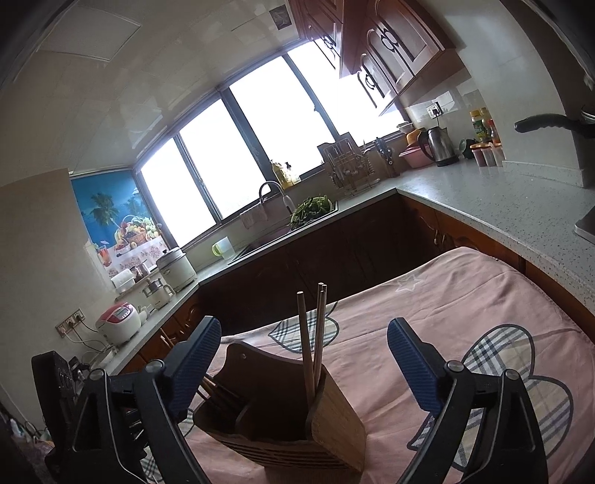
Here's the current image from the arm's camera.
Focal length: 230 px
What distance separates the holder at 297,420 from the camera? Tell me briefly. Maybe 6.7 inches.
What distance separates pixel 433,134 from the camera? Tell me briefly. Maybe 38.9 inches.
What distance separates pixel 202,145 from the camera? Tell me briefly. Maybe 74.7 inches.
What distance separates pixel 343,343 from the camera? Tell me briefly. Maybe 15.3 inches.
What distance separates pixel 424,340 from the camera? Tell me briefly. Maybe 11.6 inches.
What distance separates pixel 401,103 from the camera? Tell me briefly. Maybe 57.6 inches.
